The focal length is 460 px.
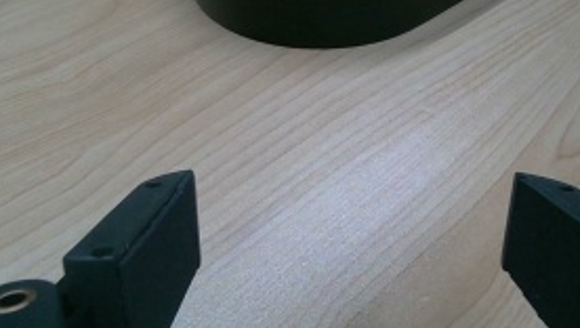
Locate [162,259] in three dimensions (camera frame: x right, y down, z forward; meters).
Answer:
(-0.023, 0.017, 0.082)

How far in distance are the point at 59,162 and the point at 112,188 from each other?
28 mm

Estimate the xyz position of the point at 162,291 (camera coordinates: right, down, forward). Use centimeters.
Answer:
(-2.3, 2.3, 8.2)

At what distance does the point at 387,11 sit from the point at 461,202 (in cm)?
10.1

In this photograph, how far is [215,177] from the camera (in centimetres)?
17.5

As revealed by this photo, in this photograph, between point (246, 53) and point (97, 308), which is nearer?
point (97, 308)

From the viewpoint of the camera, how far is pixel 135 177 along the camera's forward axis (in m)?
0.177

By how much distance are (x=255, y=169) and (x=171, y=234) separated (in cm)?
9.2

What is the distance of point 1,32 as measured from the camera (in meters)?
0.243

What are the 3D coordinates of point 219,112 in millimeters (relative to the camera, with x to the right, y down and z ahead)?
(-30, -22, 198)

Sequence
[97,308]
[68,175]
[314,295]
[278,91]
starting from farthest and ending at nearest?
[278,91] > [68,175] > [314,295] > [97,308]

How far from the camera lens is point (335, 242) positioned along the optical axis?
0.155m

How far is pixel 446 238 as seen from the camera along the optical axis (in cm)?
15.4

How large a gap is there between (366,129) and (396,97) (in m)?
0.024

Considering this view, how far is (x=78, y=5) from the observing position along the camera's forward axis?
257 millimetres

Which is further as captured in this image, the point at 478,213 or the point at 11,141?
the point at 11,141

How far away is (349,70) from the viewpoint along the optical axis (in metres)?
0.212

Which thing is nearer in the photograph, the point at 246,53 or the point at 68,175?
the point at 68,175

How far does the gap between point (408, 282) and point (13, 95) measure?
0.189m

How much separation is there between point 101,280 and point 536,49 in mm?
222

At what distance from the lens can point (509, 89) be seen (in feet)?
0.653

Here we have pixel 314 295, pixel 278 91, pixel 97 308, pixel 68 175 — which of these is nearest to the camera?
pixel 97 308

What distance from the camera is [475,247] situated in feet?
0.494
